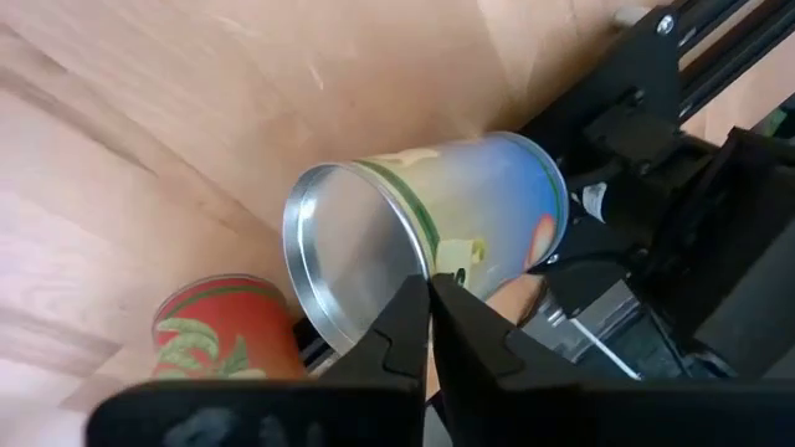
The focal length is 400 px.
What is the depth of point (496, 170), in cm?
14.5
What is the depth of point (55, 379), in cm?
19.1
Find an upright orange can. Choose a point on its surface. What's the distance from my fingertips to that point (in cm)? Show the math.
Where the fingertips would meet: pixel (434, 291), depth ≈ 10.9 cm
Upright orange can: pixel (218, 328), depth ≈ 17.4 cm
Ahead = object depth - fingertip depth = 17.4 - 10.9 = 6.5 cm
Right of the fingertips ≈ -8.9 cm
Down from the fingertips ≈ 2.8 cm
Distance = sqrt(ahead^2 + right^2 + down^2) = sqrt(6.5^2 + (-8.9)^2 + 2.8^2) = 11.4 cm
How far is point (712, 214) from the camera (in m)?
0.145
